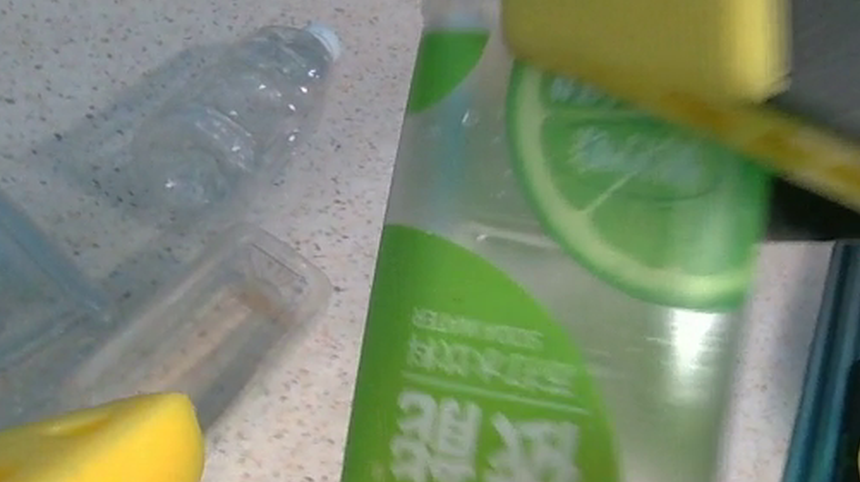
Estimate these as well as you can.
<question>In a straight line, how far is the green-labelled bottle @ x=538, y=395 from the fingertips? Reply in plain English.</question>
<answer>Distance from the claw tips to the green-labelled bottle @ x=538, y=395 is estimated at 0.008 meters.</answer>
